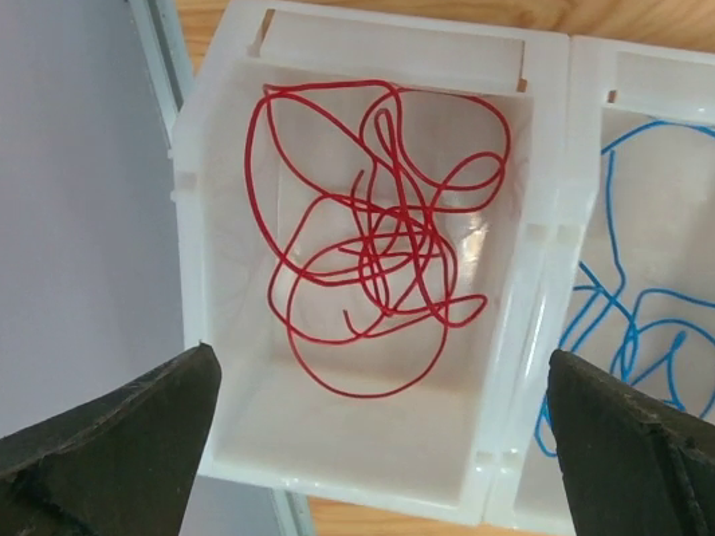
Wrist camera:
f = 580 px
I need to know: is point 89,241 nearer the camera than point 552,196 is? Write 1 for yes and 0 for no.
0
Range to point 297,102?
It's 248 mm away.
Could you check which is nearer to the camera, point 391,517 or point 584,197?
Point 584,197 is closer.
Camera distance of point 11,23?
Estimated at 219 mm.
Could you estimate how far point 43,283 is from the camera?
About 221 mm.
